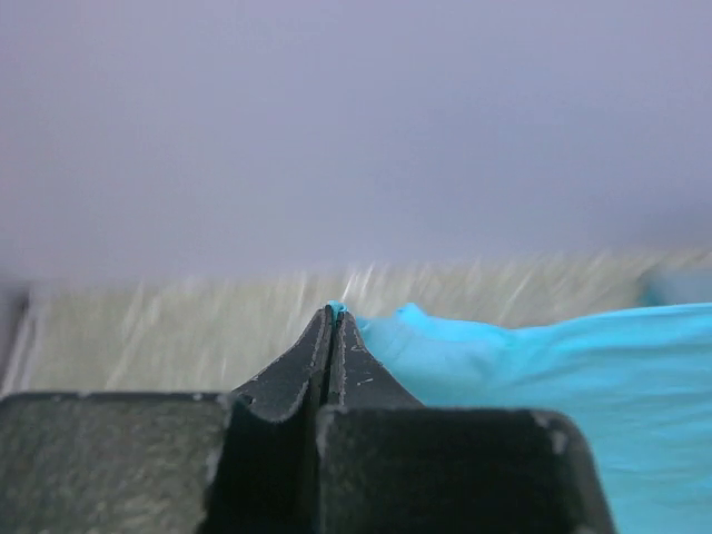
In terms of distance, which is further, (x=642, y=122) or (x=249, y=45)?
(x=642, y=122)

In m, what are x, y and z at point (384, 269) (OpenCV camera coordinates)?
(0.045, 0.000, 0.661)

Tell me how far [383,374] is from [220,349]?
1.648 ft

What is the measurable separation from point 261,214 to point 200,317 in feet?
0.523

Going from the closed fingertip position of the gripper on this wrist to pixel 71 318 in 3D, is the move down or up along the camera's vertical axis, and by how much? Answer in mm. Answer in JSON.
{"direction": "down", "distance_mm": 45}

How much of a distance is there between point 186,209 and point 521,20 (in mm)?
428

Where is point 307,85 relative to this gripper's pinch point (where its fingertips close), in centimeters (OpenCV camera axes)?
(-4.1, -20.2, 28.5)

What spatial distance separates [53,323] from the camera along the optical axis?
548mm

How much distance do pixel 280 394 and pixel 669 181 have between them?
765mm

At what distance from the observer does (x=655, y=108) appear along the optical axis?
1.722ft

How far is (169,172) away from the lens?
498 millimetres

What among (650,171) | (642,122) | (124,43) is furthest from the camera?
(650,171)

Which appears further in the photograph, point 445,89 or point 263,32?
point 445,89

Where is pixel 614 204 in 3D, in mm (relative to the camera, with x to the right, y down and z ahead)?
(405, -102, 672)

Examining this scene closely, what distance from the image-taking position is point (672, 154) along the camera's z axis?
1.961 feet

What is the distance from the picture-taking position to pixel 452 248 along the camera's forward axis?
702 millimetres

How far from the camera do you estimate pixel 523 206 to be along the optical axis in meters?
0.642

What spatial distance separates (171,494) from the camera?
3.0 centimetres

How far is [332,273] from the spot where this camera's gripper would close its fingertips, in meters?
0.496

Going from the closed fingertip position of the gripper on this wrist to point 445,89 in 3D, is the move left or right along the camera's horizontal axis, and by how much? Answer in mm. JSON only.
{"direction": "right", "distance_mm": 103}

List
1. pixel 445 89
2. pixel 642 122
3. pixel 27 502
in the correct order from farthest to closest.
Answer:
pixel 642 122, pixel 445 89, pixel 27 502

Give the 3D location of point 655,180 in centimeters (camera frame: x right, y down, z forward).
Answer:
(44.8, -13.3, 64.1)

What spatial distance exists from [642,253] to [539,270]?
21.5 centimetres

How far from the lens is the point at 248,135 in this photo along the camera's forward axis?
472 millimetres

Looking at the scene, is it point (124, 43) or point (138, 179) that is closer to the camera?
point (124, 43)

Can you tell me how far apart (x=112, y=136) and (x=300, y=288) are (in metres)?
0.297

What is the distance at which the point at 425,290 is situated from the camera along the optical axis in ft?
2.125
